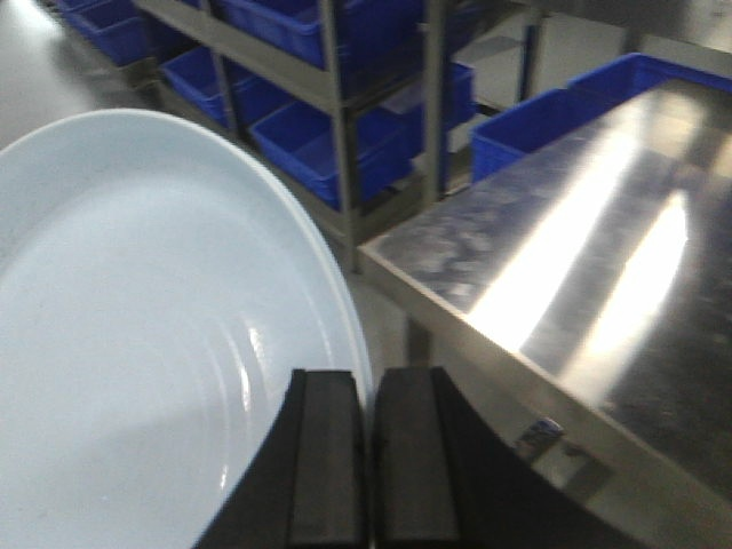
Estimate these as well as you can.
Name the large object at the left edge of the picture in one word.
Plate
Report the depth value at the spot at pixel (523, 392). (Unit: metres)
about 0.405 m
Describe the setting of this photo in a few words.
A workspace with metal tables and shelving
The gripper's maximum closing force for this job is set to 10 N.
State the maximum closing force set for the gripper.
The maximum closing force is set to 10 N.
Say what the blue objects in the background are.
Plastic storage bins
